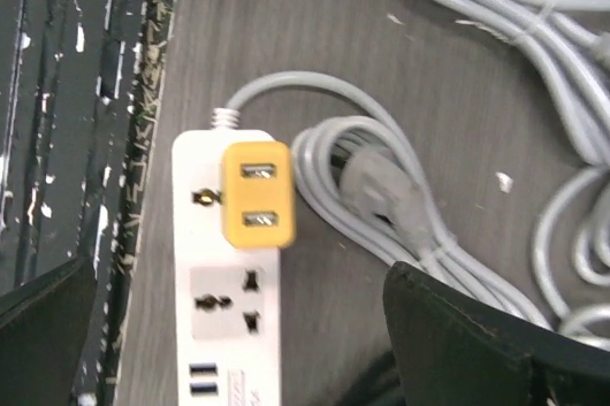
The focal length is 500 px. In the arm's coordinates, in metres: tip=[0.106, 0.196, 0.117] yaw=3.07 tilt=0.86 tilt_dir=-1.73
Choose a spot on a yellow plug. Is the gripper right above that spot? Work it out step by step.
Yellow plug: at (259, 184)
Going straight down, the gripper lands at: (220, 246)
Error right in the image ~ 0.012 m
Error up in the image ~ 0.027 m
Image right, in the arm's axes = (cos(yaw), sin(yaw)) = (cos(3.07), sin(3.07)) = (-0.997, 0.072)
Image up, in the arm's axes = (-sin(yaw), cos(yaw)) = (-0.072, -0.997)
Move = error right * image right + error up * image up = 0.012 * (-0.997, 0.072) + 0.027 * (-0.072, -0.997) = (-0.014, -0.026) m
Goal = tip + move = (0.106, 0.196) + (-0.014, -0.026) = (0.092, 0.170) m
Length of the move = sqrt((-0.014)**2 + (-0.026)**2) = 0.030 m
Lined up (within 0.02 m)? 0.030 >= 0.02, so no
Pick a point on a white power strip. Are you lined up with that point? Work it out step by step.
White power strip: at (228, 285)
Going straight down, the gripper lands at: (220, 246)
Error right in the image ~ 0.004 m
Error up in the image ~ -0.019 m
Image right, in the arm's axes = (cos(yaw), sin(yaw)) = (cos(3.07), sin(3.07)) = (-0.997, 0.072)
Image up, in the arm's axes = (-sin(yaw), cos(yaw)) = (-0.072, -0.997)
Move = error right * image right + error up * image up = 0.004 * (-0.997, 0.072) + (-0.019) * (-0.072, -0.997) = (-0.003, 0.019) m
Goal = tip + move = (0.106, 0.196) + (-0.003, 0.019) = (0.103, 0.215) m
Length of the move = sqrt((-0.003)**2 + 0.019**2) = 0.019 m
Lined up (within 0.02 m)? 0.019 < 0.02, so yes
